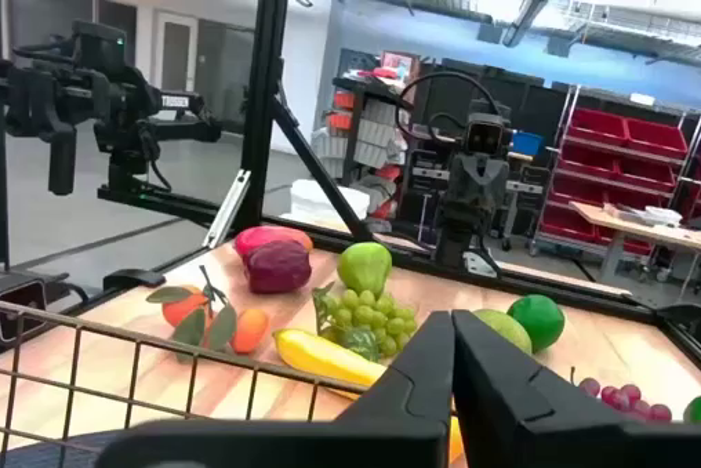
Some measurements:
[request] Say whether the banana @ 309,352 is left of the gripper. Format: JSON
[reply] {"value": true}
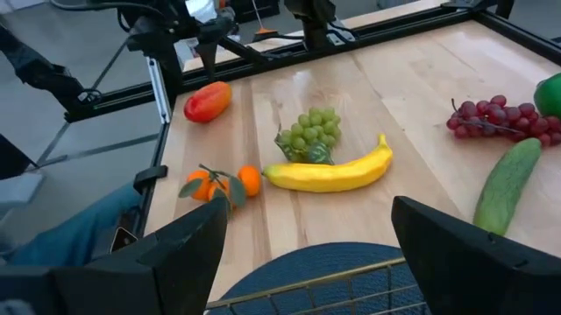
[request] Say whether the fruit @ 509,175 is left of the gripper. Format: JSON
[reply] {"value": false}
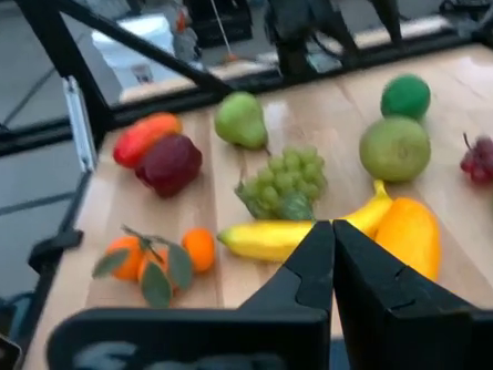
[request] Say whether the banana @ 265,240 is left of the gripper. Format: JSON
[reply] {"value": true}
